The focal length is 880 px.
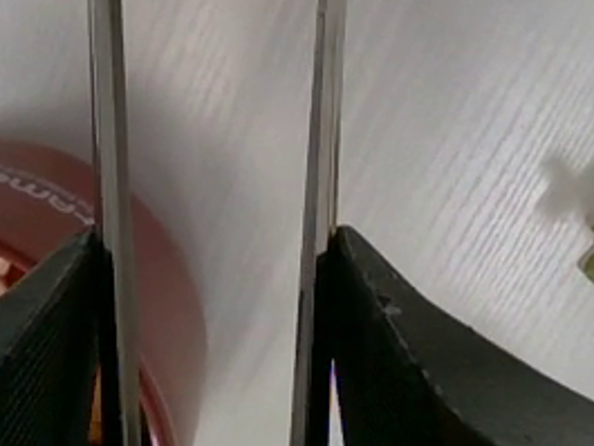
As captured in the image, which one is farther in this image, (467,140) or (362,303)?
(467,140)

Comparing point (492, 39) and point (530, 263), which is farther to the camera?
point (530, 263)

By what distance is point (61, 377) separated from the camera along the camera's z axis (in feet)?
0.320

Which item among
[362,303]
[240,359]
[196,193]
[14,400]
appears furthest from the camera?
[240,359]

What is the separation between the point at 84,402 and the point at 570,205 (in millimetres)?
217

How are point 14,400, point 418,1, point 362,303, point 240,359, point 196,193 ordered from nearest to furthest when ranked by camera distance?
1. point 14,400
2. point 362,303
3. point 418,1
4. point 196,193
5. point 240,359

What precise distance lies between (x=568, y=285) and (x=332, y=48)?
11.3 centimetres

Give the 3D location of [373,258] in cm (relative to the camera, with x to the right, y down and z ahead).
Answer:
(1.0, 0.5, 12.5)

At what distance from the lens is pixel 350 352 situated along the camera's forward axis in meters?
0.115

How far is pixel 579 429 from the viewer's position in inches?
2.83

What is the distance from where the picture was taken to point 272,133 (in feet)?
0.948

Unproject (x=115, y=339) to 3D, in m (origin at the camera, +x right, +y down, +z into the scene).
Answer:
(-0.028, 0.018, 0.138)

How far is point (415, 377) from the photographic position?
0.087 meters

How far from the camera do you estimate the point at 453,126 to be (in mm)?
287

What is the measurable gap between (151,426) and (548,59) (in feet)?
0.537

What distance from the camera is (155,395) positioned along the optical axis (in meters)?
0.219

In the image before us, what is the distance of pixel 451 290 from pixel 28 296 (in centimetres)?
21.8

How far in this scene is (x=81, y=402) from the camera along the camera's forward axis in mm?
111

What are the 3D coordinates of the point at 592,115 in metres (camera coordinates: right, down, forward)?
(0.094, -0.035, 0.284)

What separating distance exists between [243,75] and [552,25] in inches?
3.88

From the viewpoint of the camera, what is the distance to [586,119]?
285 mm

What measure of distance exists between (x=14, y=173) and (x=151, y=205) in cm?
6.1
